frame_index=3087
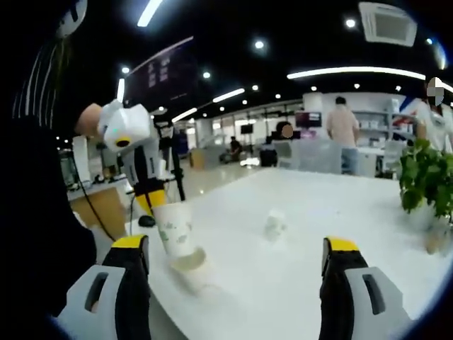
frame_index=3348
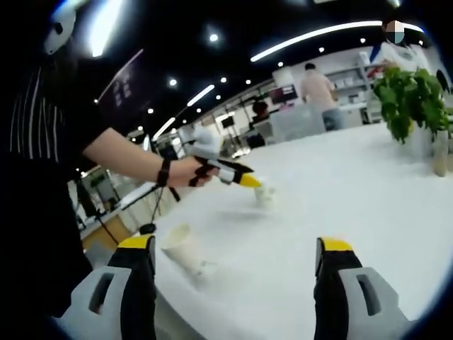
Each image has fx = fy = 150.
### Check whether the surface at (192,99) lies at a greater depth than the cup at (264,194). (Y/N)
Y

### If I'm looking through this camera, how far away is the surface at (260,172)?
70.6 centimetres

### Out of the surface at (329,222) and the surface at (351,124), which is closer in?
the surface at (329,222)

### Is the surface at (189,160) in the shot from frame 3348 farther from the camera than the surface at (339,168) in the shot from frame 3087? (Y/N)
N

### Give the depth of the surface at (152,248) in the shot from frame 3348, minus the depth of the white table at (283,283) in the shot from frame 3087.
-15.6 centimetres

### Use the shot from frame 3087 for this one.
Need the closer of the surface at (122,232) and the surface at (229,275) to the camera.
the surface at (229,275)

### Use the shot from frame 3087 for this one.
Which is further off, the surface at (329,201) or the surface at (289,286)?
the surface at (329,201)

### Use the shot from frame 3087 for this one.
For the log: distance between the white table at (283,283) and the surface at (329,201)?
46.1 centimetres

